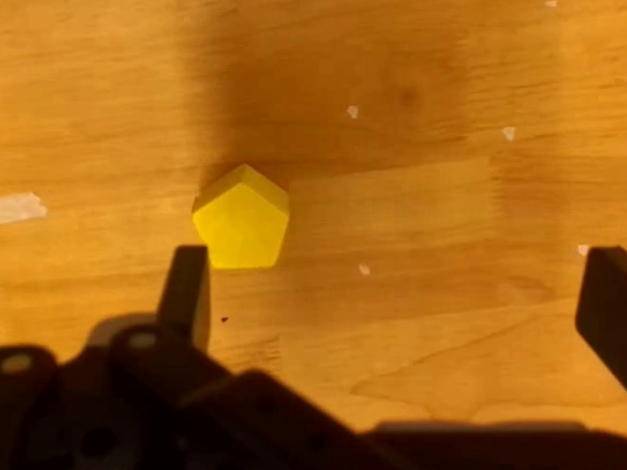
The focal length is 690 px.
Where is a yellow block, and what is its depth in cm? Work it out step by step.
Location: (242, 205)
Edges: (192, 216), (288, 216)
Apparent size = 288 − 192 = 96 px
Actual size ≈ 4.1 cm
Depth = focal length × actual size ÷ apparent size = 690 × 4.1 ÷ 96 = 29.5 cm
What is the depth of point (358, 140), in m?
0.32
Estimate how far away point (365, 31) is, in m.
0.31
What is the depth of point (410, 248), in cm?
33.7
